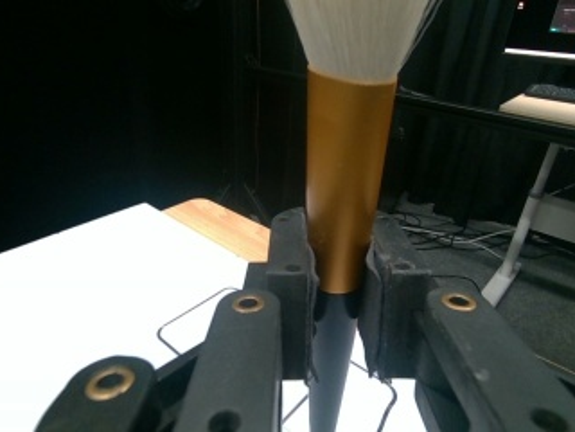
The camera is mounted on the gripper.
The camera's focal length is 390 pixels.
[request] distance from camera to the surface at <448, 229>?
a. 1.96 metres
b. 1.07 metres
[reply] a
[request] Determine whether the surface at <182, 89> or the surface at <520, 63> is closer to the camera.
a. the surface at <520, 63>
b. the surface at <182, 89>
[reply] b
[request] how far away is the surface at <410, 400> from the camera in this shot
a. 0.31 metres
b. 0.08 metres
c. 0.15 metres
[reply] a
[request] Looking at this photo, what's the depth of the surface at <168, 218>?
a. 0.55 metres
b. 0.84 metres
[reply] a
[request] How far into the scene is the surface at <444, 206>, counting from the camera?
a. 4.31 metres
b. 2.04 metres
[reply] b
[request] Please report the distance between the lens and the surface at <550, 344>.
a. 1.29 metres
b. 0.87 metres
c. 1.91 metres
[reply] a
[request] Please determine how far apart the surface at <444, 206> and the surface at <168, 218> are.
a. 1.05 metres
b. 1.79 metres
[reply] b
